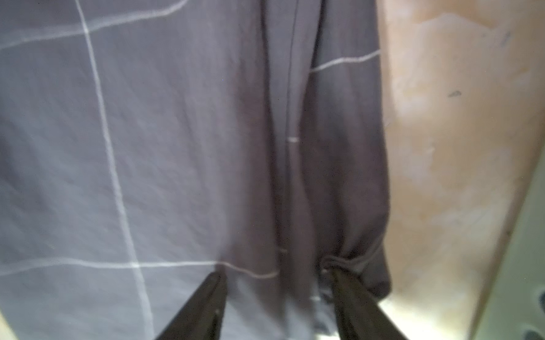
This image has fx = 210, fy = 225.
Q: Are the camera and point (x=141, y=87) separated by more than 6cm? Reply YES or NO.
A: YES
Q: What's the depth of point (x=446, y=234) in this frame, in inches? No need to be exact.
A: 3in
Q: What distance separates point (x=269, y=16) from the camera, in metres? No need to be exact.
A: 0.08m
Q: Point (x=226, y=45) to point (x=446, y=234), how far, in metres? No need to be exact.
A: 0.11m
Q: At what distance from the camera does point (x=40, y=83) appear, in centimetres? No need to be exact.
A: 9cm
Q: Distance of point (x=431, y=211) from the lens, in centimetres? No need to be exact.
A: 8cm
